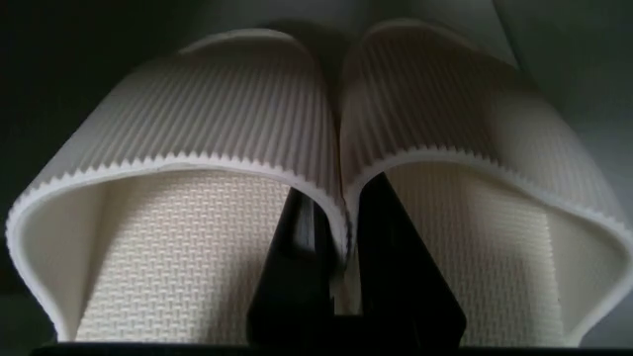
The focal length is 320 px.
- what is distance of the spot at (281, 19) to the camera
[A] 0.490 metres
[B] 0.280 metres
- [B] 0.280 metres
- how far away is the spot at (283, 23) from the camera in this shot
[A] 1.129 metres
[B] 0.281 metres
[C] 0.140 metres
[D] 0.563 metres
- [B] 0.281 metres
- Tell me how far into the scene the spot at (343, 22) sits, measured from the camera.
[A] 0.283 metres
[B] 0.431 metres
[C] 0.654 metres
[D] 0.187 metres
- [A] 0.283 metres
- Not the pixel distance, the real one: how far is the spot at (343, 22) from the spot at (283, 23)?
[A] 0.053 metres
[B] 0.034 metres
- [A] 0.053 metres
